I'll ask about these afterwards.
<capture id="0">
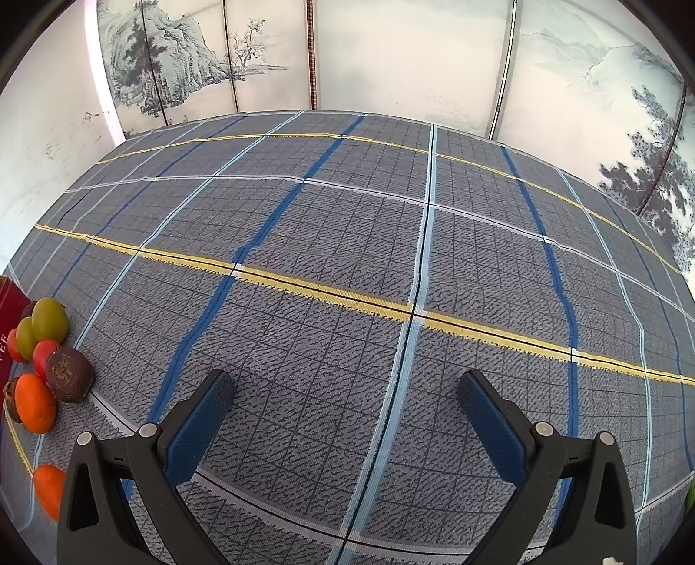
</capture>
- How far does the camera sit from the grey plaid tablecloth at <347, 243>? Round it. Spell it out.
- sixteen centimetres
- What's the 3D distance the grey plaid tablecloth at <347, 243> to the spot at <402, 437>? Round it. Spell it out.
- eleven centimetres
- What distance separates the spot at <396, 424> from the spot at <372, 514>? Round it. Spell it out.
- four centimetres
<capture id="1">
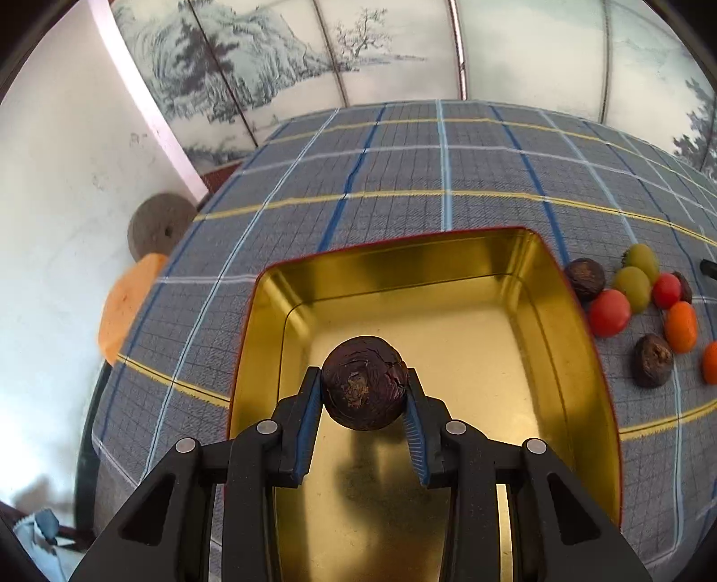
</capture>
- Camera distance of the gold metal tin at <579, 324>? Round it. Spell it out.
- ten centimetres
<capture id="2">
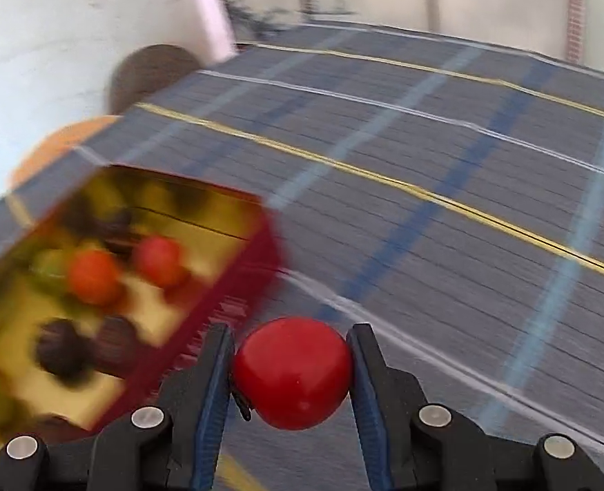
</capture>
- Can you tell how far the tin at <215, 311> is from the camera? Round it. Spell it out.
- twenty-one centimetres
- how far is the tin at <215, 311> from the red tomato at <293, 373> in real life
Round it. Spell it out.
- twelve centimetres
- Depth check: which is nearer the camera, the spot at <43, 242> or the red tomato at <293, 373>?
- the red tomato at <293, 373>
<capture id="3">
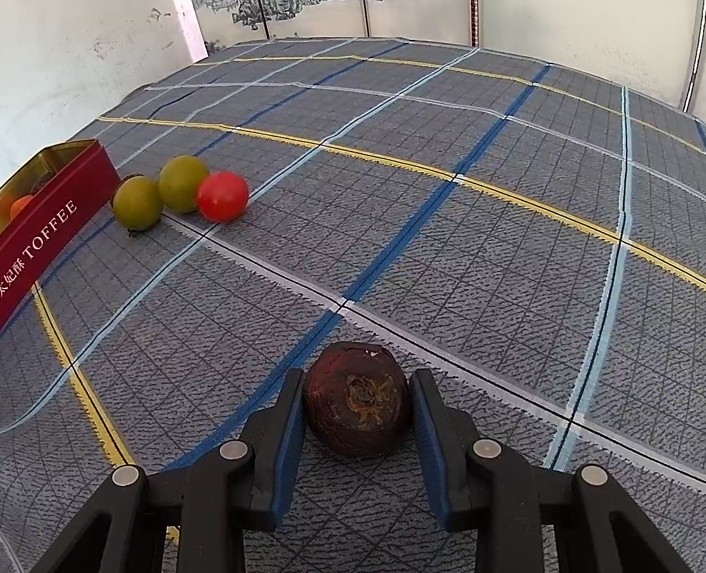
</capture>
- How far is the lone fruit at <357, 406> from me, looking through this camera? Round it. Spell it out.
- ten centimetres
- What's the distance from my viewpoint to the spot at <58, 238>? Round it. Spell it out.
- twenty-two centimetres
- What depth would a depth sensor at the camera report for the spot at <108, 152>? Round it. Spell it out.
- thirty-five centimetres
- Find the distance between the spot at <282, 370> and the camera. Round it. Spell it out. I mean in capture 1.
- seventeen centimetres
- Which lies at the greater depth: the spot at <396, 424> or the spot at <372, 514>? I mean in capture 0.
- the spot at <396, 424>
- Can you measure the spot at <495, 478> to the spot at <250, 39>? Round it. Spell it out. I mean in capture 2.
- one hundred eighty-three centimetres
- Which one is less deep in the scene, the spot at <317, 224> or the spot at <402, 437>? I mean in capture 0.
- the spot at <402, 437>
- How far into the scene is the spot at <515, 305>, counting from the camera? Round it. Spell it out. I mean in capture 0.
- fourteen centimetres
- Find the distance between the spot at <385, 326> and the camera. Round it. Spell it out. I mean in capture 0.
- thirteen centimetres
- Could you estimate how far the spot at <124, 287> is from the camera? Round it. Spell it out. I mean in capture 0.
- fifteen centimetres
